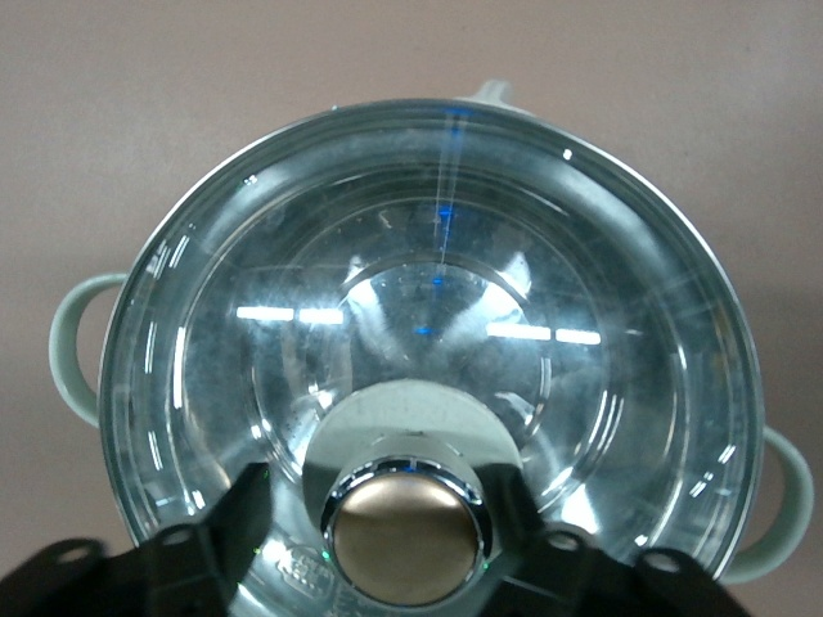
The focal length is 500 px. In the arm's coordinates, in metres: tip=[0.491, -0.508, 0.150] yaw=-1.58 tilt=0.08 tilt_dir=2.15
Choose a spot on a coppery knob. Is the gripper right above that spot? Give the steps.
Coppery knob: at (405, 536)
Going straight down, the gripper lands at: (384, 502)
Gap right in the picture ≈ 0.011 m
Gap up in the picture ≈ 0.011 m (measured in the arm's xy plane; from this camera angle, the point appears below the landing spot)
Picture right, in the arm's axes = (cos(yaw), sin(yaw)) = (cos(-1.58), sin(-1.58)) = (-0.009, -1.000)
Picture up, in the arm's axes = (-sin(yaw), cos(yaw)) = (1.000, -0.009)
Move = gap right × picture right + gap up × picture up = 0.011 × (-0.009, -1.000) + 0.011 × (1.000, -0.009) = (0.011, -0.011) m
Goal = tip + move = (0.491, -0.508) + (0.011, -0.011) = (0.502, -0.519) m
Distance to move = √(0.011² + (-0.011)²) = 0.016 m
Lined up (within 0.02 m)? 0.016 < 0.02, so yes
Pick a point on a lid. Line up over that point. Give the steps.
Lid: at (425, 309)
Going straight down, the gripper lands at: (384, 502)
Gap right in the picture ≈ 0.012 m
Gap up in the picture ≈ 0.060 m
Picture right, in the arm's axes = (cos(yaw), sin(yaw)) = (cos(-1.58), sin(-1.58)) = (-0.009, -1.000)
Picture up, in the arm's axes = (-sin(yaw), cos(yaw)) = (1.000, -0.009)
Move = gap right × picture right + gap up × picture up = 0.012 × (-0.009, -1.000) + 0.060 × (1.000, -0.009) = (0.060, -0.013) m
Goal = tip + move = (0.491, -0.508) + (0.060, -0.013) = (0.551, -0.521) m
Distance to move = √(0.060² + (-0.013)²) = 0.061 m
Lined up before the move (within 0.02 m)? 0.061 ≥ 0.02, so no
